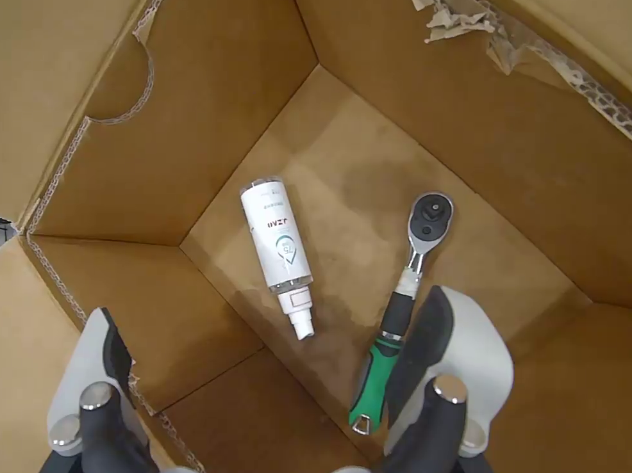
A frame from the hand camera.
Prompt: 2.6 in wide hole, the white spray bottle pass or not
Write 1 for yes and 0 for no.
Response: 1

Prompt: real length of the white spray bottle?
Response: 5.3 in

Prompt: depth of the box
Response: 8.2 in

